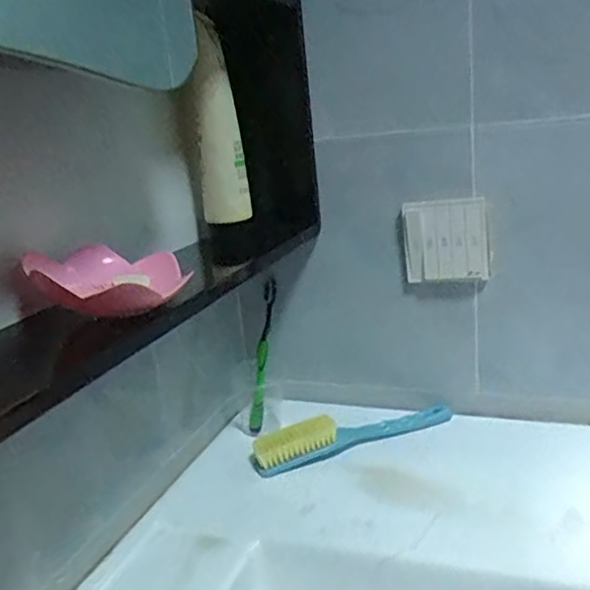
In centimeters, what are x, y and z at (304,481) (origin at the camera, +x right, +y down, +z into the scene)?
(1.0, 19.2, 62.9)

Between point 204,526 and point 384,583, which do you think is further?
point 204,526

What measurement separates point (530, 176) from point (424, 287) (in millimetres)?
159

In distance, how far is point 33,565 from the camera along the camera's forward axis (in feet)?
1.518

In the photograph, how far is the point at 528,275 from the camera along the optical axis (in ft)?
2.149

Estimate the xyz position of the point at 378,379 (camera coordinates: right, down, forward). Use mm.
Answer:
(99, 101, 726)

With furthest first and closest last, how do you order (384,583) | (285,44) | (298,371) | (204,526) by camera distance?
1. (298,371)
2. (285,44)
3. (204,526)
4. (384,583)

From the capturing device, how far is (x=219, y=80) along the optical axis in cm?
58.2

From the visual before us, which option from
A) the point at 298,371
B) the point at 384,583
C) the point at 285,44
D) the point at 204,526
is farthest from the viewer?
the point at 298,371

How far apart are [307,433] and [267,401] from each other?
0.078 m

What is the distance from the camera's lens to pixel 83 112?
0.446 m

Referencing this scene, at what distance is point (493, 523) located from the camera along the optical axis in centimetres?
54.0

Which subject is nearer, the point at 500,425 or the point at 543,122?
the point at 543,122

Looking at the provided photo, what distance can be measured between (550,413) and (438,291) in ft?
0.616

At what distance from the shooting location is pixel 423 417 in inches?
27.40

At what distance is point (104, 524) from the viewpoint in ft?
1.780

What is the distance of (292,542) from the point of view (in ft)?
1.788

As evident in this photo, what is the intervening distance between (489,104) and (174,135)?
1.018ft

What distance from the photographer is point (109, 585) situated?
19.91 inches

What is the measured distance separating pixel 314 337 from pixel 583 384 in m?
0.302

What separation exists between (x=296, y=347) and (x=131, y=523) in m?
0.266

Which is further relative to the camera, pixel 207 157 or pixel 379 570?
pixel 207 157

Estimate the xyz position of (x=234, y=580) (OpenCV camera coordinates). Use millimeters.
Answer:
(-51, 240, 512)
